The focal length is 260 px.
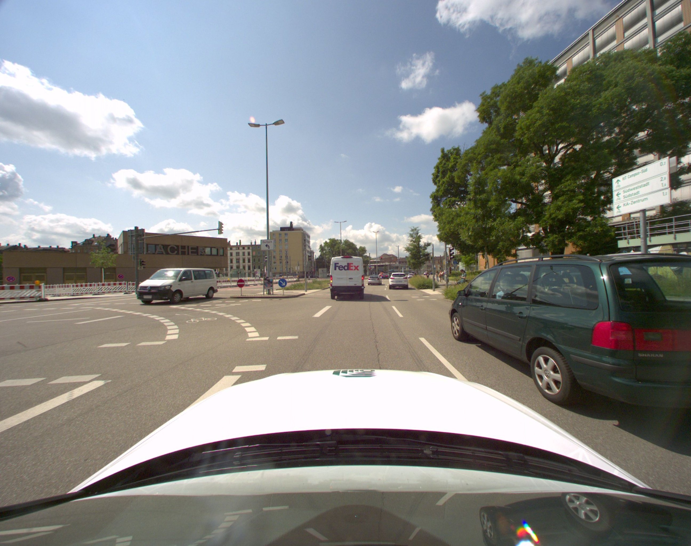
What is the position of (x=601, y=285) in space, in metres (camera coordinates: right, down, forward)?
(3.91, 0.21, 4.03)

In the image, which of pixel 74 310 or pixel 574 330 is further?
pixel 74 310

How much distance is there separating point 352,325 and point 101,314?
409 inches

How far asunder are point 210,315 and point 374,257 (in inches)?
2588

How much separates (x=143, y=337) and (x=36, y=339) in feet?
8.31

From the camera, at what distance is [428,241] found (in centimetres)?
2962

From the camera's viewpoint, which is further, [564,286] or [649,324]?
[564,286]

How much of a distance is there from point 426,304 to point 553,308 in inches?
377

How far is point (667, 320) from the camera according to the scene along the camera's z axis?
202cm

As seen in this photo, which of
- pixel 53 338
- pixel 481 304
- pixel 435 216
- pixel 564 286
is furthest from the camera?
pixel 435 216

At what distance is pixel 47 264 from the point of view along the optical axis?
28484 mm

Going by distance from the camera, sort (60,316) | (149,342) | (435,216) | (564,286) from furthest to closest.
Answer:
(435,216)
(60,316)
(149,342)
(564,286)

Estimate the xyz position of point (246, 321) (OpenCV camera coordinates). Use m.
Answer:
(-3.36, 1.60, 8.39)

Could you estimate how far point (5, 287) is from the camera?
1669 centimetres

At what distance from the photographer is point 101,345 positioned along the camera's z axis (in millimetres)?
5556

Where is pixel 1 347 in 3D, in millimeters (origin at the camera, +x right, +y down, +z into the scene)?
(-7363, 1586, 5459)

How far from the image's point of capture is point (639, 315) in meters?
2.17

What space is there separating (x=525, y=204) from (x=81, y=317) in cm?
2926

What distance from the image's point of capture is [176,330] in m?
7.05

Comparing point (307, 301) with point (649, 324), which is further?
point (307, 301)

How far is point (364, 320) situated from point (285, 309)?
432 cm

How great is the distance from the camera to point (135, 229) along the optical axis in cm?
2385

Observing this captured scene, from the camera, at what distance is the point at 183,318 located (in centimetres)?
906
